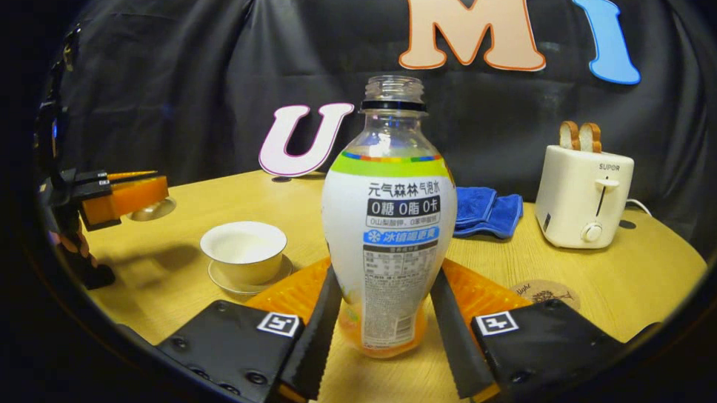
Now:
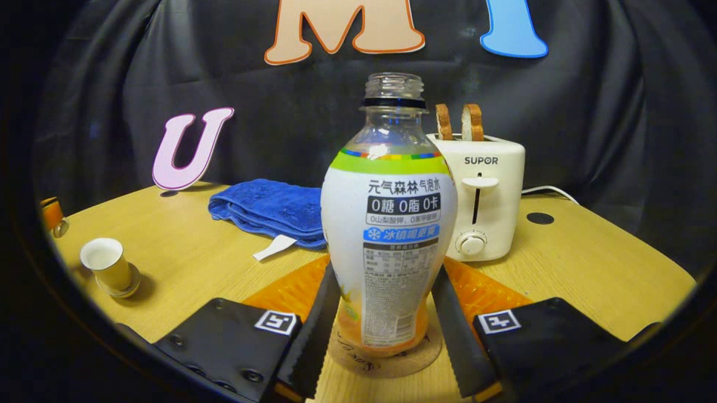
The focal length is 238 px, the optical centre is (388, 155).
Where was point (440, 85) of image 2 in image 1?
[557, 103]
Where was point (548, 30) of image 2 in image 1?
[639, 58]
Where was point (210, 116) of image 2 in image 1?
[328, 110]
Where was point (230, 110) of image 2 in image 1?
[350, 106]
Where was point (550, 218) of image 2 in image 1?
[633, 225]
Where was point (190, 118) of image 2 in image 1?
[305, 109]
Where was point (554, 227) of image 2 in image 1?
[636, 233]
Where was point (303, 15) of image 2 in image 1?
[435, 25]
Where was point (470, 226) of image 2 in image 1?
[594, 217]
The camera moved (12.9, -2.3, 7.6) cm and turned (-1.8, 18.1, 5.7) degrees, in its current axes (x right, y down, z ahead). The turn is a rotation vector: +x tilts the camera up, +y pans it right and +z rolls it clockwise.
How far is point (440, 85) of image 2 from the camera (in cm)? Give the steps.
Match in image 1: (557, 103)
Lens distortion: too large to triangulate
Estimated depth ~ 51.6 cm
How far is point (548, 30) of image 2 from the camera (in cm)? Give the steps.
Match in image 1: (639, 58)
Lens distortion: too large to triangulate
Estimated depth ~ 42.7 cm
